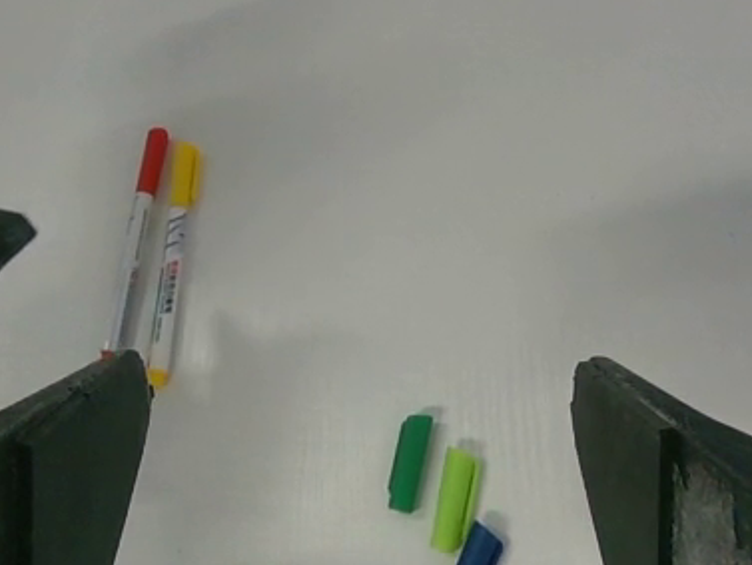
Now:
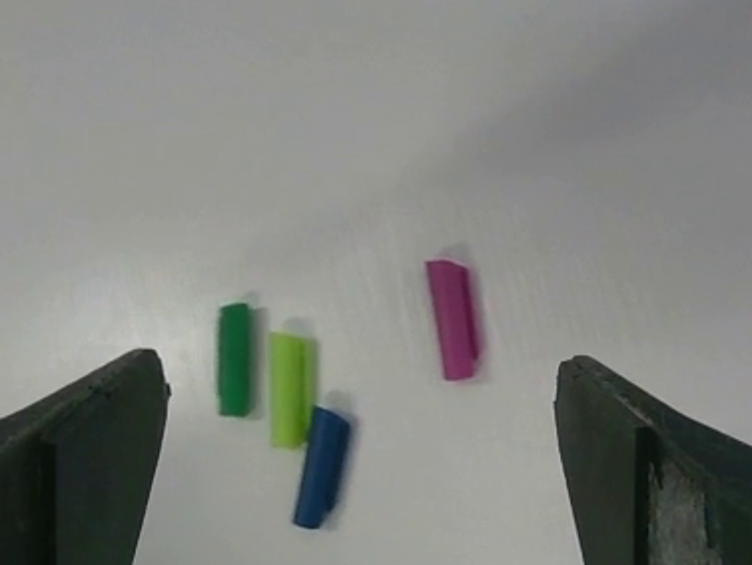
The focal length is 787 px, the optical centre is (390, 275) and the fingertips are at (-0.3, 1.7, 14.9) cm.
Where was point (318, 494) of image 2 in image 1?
out of view
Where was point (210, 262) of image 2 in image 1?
[403, 372]
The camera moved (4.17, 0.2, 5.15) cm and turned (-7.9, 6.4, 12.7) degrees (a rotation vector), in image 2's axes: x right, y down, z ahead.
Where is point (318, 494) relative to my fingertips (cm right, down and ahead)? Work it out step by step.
Match in image 1: out of view, so can't triangulate
Estimated depth: about 27.1 cm
Right of the camera = (x - centre x) * depth / focal length = (318 - 390) * 27.1 / 787 = -2.5 cm
Down from the camera = (y - centre y) * depth / focal length = (494 - 275) * 27.1 / 787 = 7.5 cm
From the fingertips = (right, down, depth) - fingertips = (-2.5, 7.5, 27.1) - (-0.3, 1.7, 14.9) = (-2.2, 5.8, 12.2) cm
If I closed now, would that point be between the fingertips? no
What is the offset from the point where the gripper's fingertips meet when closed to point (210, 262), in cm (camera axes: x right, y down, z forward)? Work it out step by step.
Match in image 1: (403, 372)
Lens distortion: small
Corrected for the turn = (403, 372) rotated by (7.9, -6.4, -12.7) degrees = (325, 268)
Shift in x = 325 - 210 = 115 px
Pixels from centre = 325 - 390 = -65 px
Depth = (focal length * move right - pixels from centre * move ahead) / shift = (787 * 4.17 - (-65) * 5.15) / 115 = (3281.79 - (-334.75)) / 115 = 3616.54 / 115 = 31.4 cm
Right of the camera = (x - centre x) * depth / focal length = (210 - 390) * 31.4 / 787 = -7.2 cm
Down from the camera = (y - centre y) * depth / focal length = (262 - 275) * 31.4 / 787 = -0.5 cm
From the fingertips = (right, down, depth) - fingertips = (-7.2, -0.5, 31.4) - (-0.3, 1.7, 14.9) = (-6.9, -2.2, 16.5) cm
If I closed now, would that point be between the fingertips? no
